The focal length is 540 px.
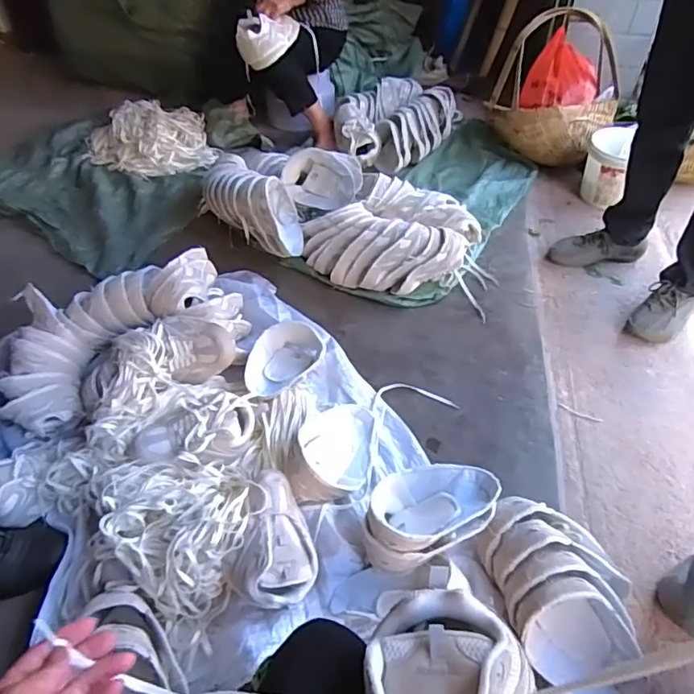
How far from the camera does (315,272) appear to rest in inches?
57.37

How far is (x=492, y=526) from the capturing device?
876 millimetres

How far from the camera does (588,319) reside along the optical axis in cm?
134.0

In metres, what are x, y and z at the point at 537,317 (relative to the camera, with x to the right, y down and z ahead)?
(0.477, -0.074, 1.344)

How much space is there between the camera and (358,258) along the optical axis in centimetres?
136.5

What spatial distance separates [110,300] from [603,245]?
126.8cm

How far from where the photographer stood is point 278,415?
1.081 metres

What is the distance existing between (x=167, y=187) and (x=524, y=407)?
1.445 meters

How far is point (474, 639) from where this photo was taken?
0.406 m

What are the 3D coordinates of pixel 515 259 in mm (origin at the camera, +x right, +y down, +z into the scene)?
(470, -244, 1496)

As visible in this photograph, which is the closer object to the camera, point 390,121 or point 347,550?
point 347,550

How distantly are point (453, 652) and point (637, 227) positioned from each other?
1.310 m

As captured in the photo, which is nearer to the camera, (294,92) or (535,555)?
(535,555)

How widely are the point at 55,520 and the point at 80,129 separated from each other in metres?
1.826

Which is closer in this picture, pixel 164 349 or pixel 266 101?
pixel 164 349

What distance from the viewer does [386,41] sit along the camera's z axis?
91.87 inches

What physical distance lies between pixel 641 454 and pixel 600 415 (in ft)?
0.357

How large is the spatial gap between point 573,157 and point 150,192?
1.447 metres

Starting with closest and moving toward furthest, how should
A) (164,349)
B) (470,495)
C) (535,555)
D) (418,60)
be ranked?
(535,555) → (470,495) → (164,349) → (418,60)

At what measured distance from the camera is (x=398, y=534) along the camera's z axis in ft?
2.756

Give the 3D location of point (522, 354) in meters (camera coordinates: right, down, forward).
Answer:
(0.413, 0.018, 1.260)

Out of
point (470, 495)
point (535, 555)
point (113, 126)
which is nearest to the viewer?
point (535, 555)

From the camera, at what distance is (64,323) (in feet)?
4.093
